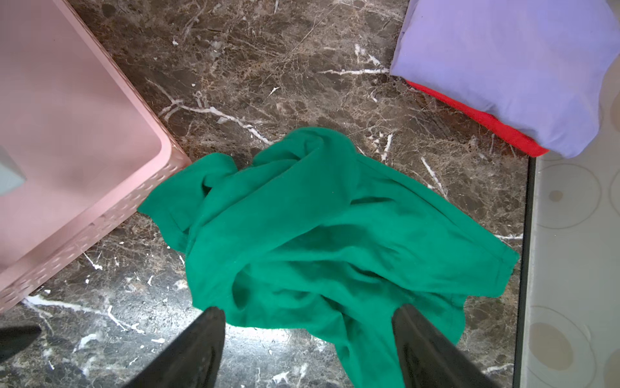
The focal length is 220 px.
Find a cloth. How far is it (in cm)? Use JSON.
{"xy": [278, 233], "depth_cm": 21.1}
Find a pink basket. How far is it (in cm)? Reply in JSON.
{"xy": [89, 144], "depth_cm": 25.5}
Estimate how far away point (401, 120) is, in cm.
31.6
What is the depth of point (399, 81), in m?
0.321
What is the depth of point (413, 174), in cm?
31.1
